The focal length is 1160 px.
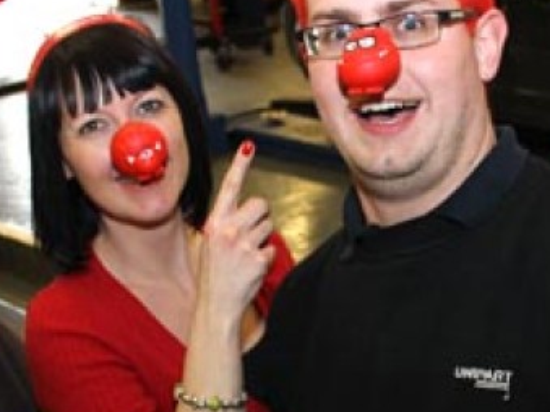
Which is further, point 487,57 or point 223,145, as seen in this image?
point 223,145

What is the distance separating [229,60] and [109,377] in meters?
7.20

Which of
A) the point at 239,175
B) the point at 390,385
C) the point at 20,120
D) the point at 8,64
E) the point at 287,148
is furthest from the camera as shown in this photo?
the point at 8,64

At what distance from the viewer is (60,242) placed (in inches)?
72.1

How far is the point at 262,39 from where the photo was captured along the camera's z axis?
29.2 ft

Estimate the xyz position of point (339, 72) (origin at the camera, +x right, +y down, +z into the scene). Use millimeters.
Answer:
(73, -149, 1301)

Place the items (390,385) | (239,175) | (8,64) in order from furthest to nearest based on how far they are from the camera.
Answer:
(8,64) → (239,175) → (390,385)

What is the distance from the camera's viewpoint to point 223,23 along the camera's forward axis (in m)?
8.72

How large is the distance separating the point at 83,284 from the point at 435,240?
2.20ft

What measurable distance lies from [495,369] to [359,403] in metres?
0.20

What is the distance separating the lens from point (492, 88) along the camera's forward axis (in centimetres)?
527

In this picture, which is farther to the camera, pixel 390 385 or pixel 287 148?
pixel 287 148

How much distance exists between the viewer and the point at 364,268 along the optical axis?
54.2 inches

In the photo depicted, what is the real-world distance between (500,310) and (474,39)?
334 mm

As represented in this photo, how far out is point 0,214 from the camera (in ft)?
19.4

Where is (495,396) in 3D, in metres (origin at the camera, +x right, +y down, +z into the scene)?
(0.24, 0.20, 1.22)

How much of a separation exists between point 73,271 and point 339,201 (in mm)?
3645

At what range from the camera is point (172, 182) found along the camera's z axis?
1.82 m

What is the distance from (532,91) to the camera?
5.10 m

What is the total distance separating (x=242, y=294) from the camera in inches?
58.4

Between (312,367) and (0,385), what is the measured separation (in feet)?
2.15

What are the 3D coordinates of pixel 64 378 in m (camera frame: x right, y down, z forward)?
(-0.30, 0.25, 1.68)

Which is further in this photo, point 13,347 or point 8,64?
point 8,64
